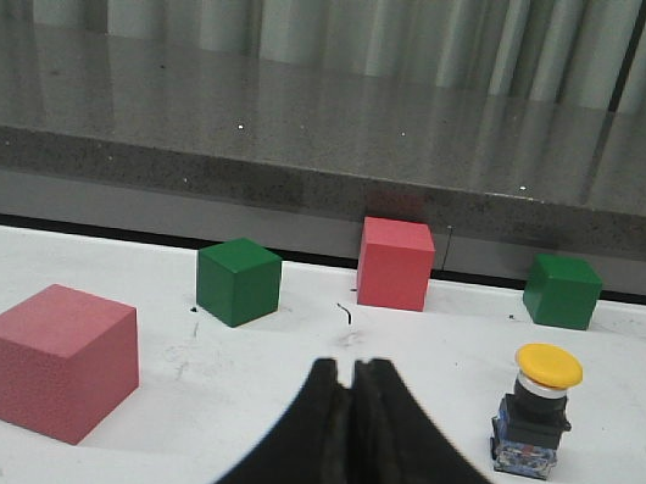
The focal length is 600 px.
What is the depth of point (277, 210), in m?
0.566
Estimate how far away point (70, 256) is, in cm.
53.1
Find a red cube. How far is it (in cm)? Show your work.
Location: (59, 356)
Edges: (35, 431), (77, 291)
Size in pixels = √((77 - 35)² + (431 - 291)²) = 146 px
Physical size ≈ 8.3 cm
Depth = focal length × physical size / size in pixels = 600 × 8.3 / 146 = 34.1 cm
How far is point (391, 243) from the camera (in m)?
0.506
